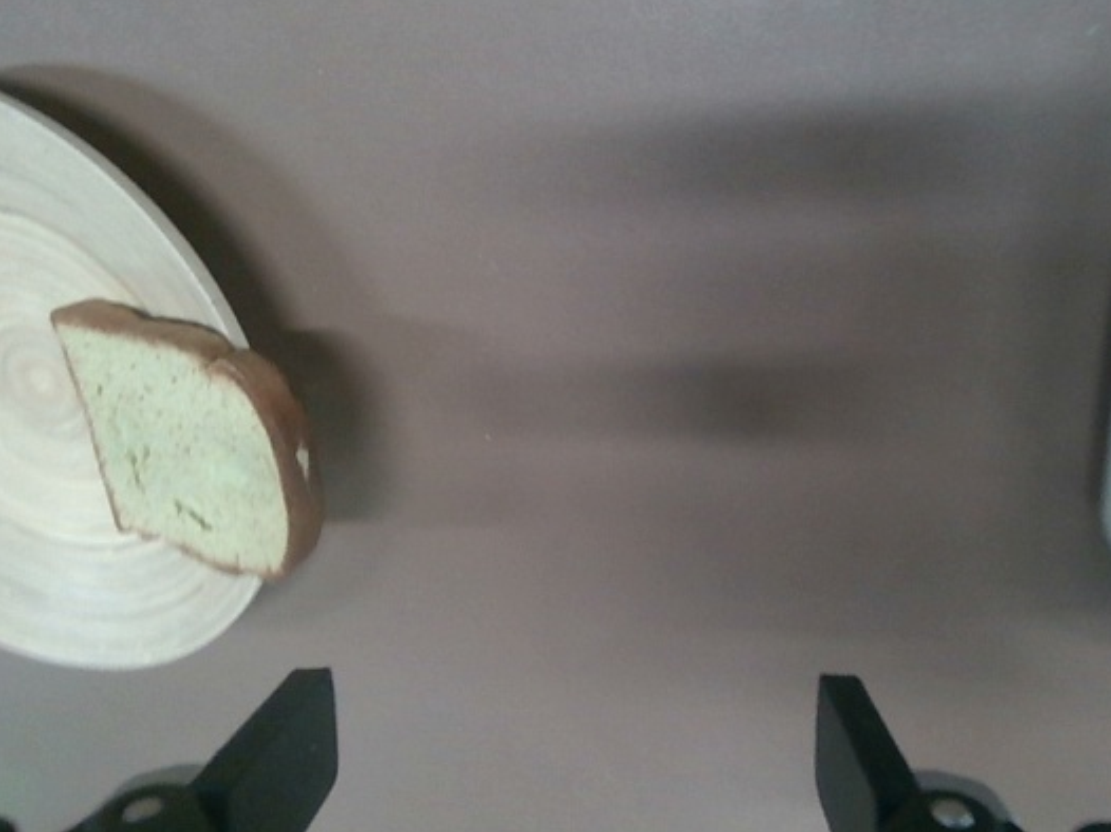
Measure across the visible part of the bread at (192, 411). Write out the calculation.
Actual size ≈ 11.5 cm
Edges: (163, 319), (244, 572)
Apparent size = sqrt((244 - 163)^2 + (572 - 319)^2) = 266 px
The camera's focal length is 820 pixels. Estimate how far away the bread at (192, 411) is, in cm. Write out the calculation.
Distance = focal length * actual size / apparent size = 820 * 11.5 / 266 = 35.5 cm
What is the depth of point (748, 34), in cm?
29.0
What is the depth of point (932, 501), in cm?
34.7
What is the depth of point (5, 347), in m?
0.402
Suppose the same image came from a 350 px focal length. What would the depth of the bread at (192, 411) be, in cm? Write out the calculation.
Distance = focal length * actual size / apparent size = 350 * 11.5 / 266 = 15.1 cm
